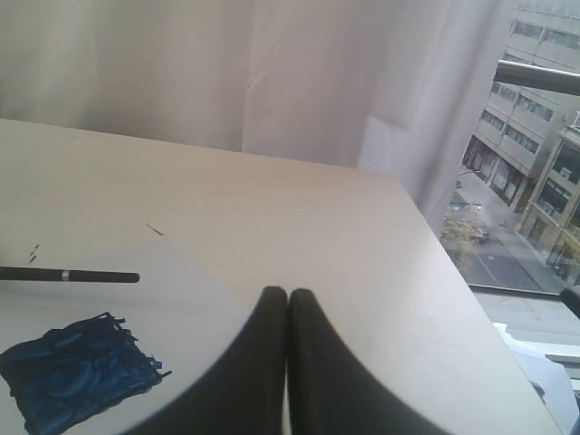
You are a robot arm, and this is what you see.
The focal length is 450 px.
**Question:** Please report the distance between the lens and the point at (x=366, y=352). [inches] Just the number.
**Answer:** 14.6

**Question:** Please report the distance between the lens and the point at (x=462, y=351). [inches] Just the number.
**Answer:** 15.3

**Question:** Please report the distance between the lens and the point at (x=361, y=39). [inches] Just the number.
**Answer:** 26.0

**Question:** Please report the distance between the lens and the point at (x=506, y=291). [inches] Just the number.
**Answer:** 64.1

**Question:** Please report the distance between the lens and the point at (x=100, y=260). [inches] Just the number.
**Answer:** 16.7

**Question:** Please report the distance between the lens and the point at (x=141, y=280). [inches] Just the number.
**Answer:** 16.1

